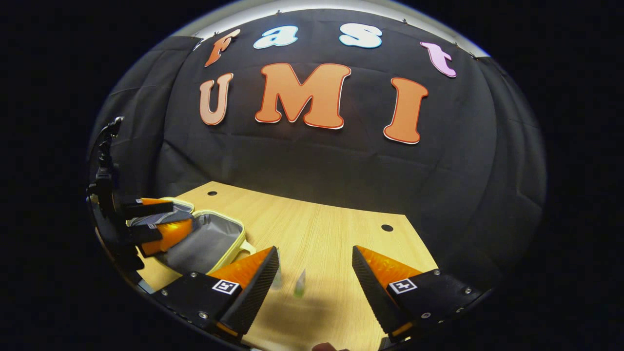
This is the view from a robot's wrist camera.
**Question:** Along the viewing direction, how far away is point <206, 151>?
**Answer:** Its depth is about 69.1 cm.

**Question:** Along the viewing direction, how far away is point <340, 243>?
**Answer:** Its depth is about 46.6 cm.

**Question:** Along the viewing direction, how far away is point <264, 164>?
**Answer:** Its depth is about 65.7 cm.

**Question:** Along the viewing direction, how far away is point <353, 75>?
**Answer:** Its depth is about 43.0 cm.

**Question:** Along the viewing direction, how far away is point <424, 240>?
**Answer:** Its depth is about 67.0 cm.

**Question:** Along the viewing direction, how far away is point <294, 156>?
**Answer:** Its depth is about 61.6 cm.

